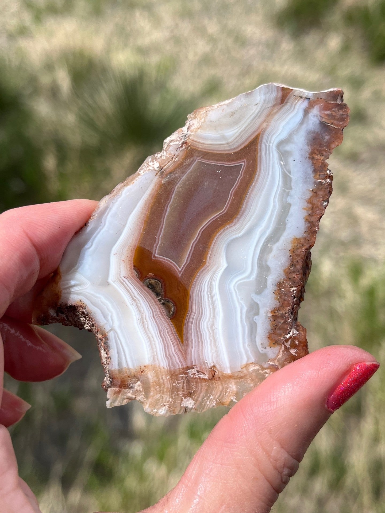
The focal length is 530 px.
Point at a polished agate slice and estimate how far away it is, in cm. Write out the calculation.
Position in the image: (205, 253)
Endpoints: (107, 404), (307, 94)
Apparent span = sqrt((307 - 107)**2 + (404 - 94)**2) = 369 px
Actual span ~ 7.6 cm
Depth = focal length * actual span / apparent span = 530 * 7.6 / 369 = 10.9 cm
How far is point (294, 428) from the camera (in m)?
0.099
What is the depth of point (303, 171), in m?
0.108
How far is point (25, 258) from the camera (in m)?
0.116
